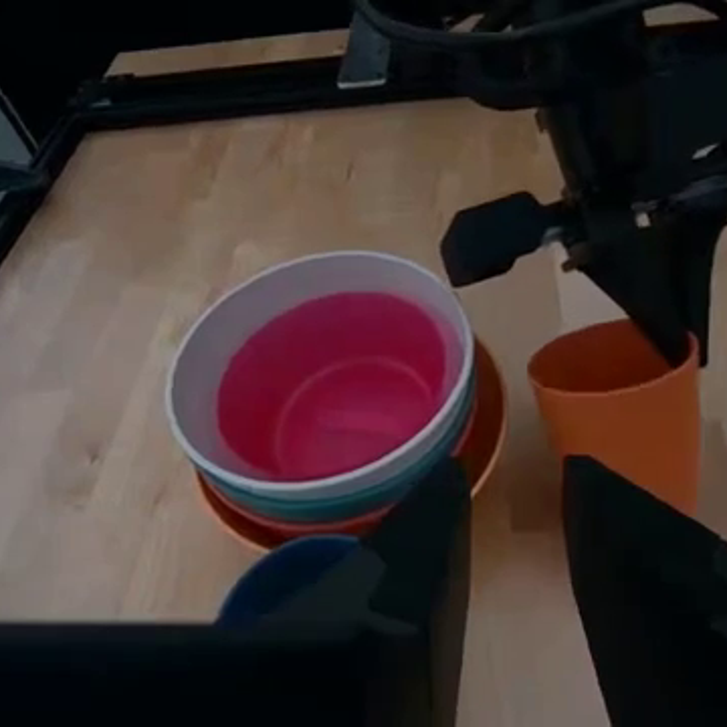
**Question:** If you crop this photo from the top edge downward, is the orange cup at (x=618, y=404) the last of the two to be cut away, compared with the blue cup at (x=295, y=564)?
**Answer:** No

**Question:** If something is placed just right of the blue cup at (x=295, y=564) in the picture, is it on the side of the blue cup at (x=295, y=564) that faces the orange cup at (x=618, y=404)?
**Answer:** Yes

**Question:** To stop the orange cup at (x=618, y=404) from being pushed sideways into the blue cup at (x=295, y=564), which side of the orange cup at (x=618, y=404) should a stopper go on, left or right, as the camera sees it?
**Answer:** Left

